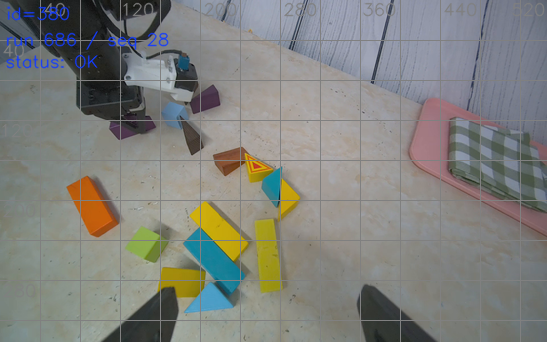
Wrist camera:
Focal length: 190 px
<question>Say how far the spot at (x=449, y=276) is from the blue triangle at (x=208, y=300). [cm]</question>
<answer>Looks like 33 centimeters.</answer>
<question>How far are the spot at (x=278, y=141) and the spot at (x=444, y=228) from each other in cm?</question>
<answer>They're about 30 centimeters apart.</answer>
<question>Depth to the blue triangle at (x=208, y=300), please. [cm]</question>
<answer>Maybe 21 centimeters.</answer>
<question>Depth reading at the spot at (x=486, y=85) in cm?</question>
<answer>Maybe 40 centimeters.</answer>
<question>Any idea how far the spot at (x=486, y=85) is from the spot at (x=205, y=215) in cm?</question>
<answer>approx 61 centimeters</answer>
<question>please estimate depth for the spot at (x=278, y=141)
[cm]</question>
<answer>Approximately 36 centimeters.</answer>
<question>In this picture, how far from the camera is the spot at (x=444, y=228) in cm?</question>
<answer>It's about 31 centimeters away.</answer>
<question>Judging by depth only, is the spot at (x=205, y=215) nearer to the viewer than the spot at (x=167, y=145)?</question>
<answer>Yes.</answer>
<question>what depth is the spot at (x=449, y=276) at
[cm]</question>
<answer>About 27 centimeters.</answer>
